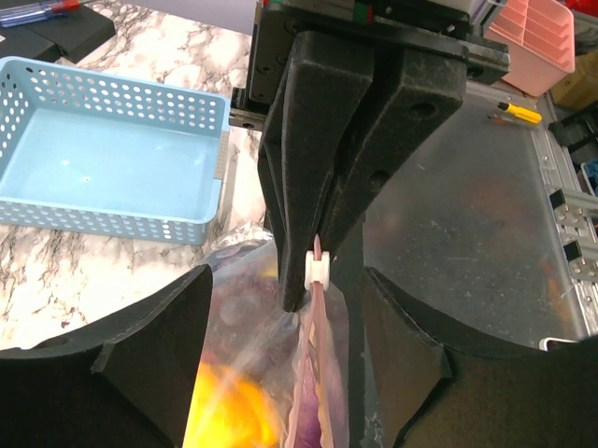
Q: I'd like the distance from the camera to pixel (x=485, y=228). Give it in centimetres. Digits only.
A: 63.4
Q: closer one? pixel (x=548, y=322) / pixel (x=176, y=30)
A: pixel (x=548, y=322)
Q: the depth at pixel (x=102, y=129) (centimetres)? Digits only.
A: 54.1
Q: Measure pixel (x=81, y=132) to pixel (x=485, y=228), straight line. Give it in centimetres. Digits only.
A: 66.5
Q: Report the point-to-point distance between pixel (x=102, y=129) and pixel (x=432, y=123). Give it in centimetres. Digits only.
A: 55.8
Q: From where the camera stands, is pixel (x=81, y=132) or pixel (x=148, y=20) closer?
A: pixel (x=81, y=132)
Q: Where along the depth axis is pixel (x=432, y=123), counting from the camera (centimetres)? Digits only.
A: 11.3
